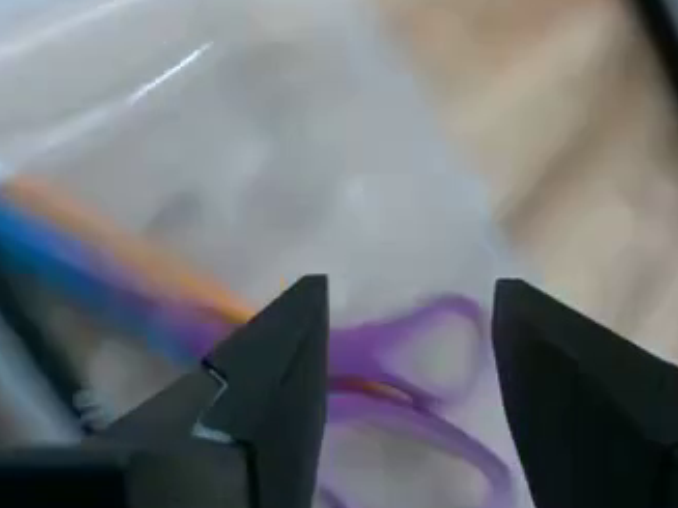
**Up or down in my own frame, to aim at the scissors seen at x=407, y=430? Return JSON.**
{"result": "down"}

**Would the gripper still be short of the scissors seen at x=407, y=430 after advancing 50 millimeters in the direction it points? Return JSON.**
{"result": true}

